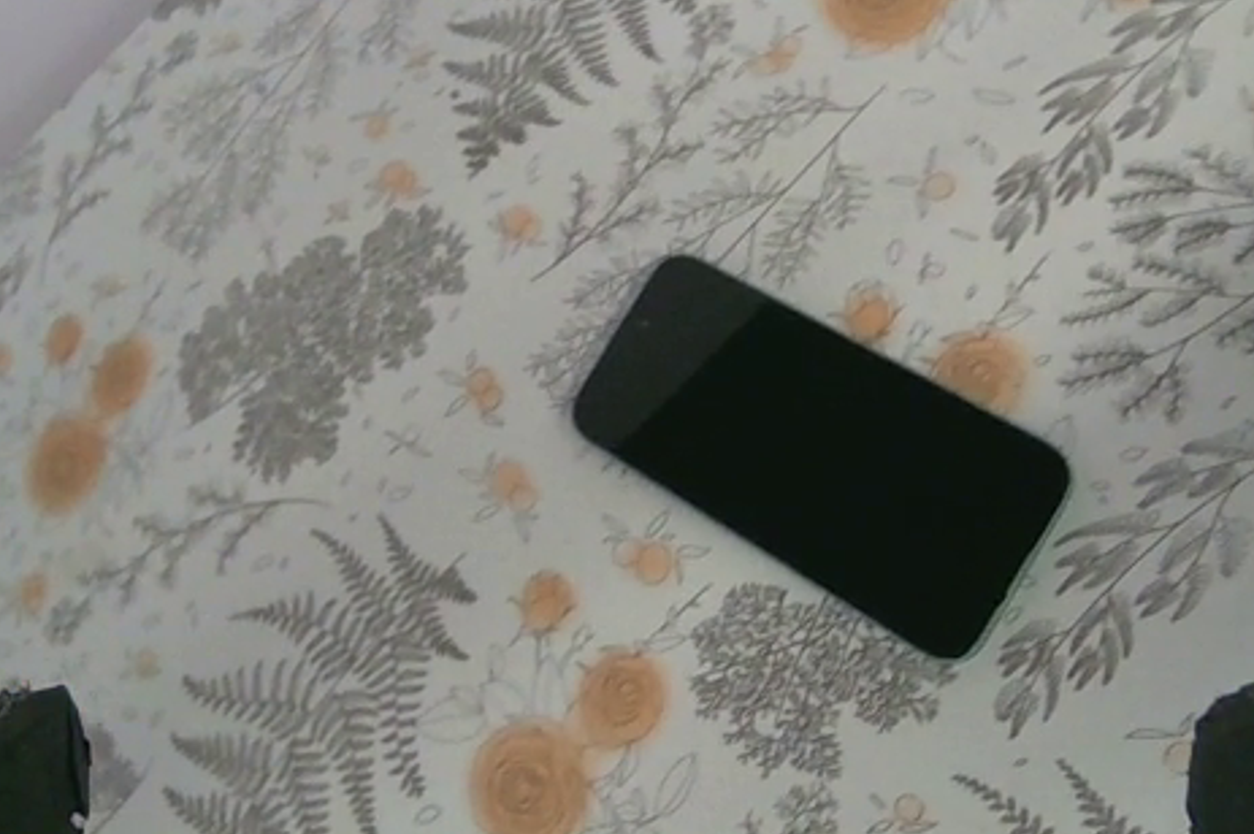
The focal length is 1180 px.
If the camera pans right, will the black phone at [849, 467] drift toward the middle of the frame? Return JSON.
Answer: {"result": "yes"}
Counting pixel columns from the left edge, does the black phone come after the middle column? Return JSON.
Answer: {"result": "yes"}
